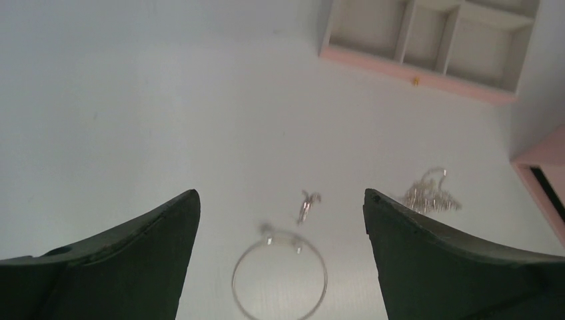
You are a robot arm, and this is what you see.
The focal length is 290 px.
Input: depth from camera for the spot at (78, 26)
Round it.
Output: 0.31 meters
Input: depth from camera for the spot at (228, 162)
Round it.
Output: 0.32 meters
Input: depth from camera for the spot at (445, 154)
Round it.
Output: 0.34 meters
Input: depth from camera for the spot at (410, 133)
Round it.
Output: 0.33 meters
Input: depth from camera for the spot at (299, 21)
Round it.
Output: 0.32 meters
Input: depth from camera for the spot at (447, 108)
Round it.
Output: 0.33 meters
